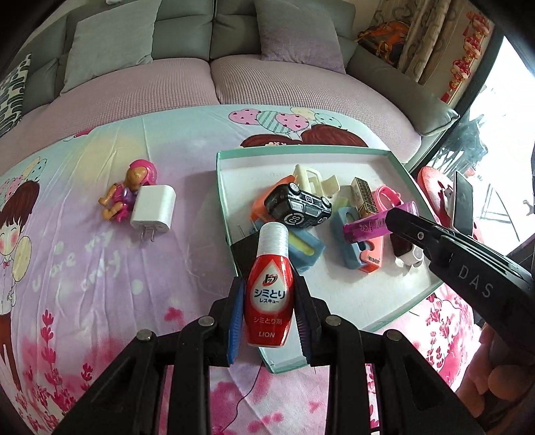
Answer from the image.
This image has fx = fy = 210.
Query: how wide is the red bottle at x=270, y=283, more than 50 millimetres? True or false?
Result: False
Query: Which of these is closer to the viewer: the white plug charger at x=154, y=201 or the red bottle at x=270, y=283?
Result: red bottle
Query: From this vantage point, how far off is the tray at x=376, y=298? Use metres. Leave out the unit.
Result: 0.198
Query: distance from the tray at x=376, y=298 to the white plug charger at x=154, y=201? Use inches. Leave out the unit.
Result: 10.1
